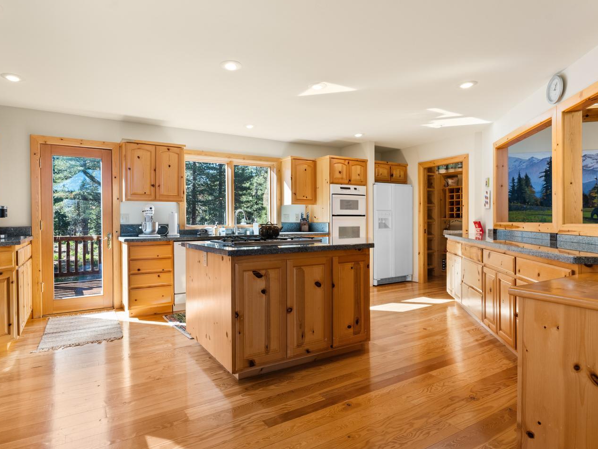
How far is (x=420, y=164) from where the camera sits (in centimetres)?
659

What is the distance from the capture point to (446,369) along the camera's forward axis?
2.79 m

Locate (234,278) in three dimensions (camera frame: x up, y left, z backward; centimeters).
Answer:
(-36, 45, -238)

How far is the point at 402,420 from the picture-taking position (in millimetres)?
2065

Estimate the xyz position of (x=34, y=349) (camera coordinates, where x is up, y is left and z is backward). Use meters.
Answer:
(-1.09, 2.33, -2.89)

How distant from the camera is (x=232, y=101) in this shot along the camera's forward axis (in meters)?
3.90

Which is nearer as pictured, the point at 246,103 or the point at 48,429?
the point at 48,429

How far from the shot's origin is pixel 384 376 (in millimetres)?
2629

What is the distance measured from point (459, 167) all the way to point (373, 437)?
5536mm

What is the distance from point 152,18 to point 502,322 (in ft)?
11.9

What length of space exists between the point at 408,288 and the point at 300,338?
368 cm

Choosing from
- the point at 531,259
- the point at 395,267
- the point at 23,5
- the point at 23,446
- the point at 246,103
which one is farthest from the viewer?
the point at 395,267

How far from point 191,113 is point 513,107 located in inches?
151

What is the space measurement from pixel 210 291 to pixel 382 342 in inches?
65.4

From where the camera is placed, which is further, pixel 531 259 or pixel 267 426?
pixel 531 259

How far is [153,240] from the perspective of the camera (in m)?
4.11

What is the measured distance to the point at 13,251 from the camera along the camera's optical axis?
2.81 metres

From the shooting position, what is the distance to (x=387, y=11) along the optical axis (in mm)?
2310

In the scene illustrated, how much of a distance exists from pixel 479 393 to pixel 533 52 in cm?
261

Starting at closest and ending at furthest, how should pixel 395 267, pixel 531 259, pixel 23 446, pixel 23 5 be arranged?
pixel 23 446, pixel 23 5, pixel 531 259, pixel 395 267

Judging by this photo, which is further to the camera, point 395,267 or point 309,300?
point 395,267

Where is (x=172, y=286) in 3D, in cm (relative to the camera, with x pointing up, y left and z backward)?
(-77, 160, -430)

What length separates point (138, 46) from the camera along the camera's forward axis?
255 cm
